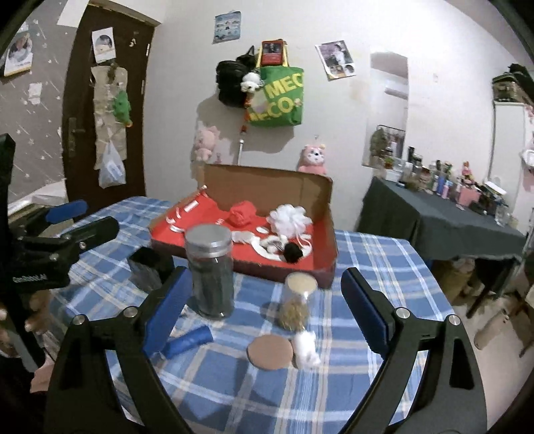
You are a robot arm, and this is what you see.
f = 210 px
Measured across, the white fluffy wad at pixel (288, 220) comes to 93 millimeters.
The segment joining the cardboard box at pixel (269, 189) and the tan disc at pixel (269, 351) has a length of 416 millimeters.
